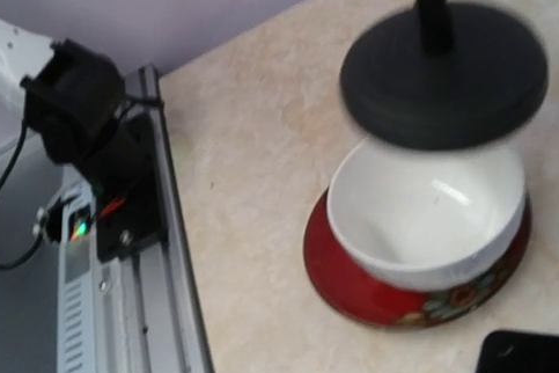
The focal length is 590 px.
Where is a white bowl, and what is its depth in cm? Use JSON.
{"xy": [424, 220], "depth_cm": 39.0}
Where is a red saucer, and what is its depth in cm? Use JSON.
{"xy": [367, 300], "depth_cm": 36.9}
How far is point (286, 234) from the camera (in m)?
0.459
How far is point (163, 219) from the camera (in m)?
0.516
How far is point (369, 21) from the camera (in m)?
0.623
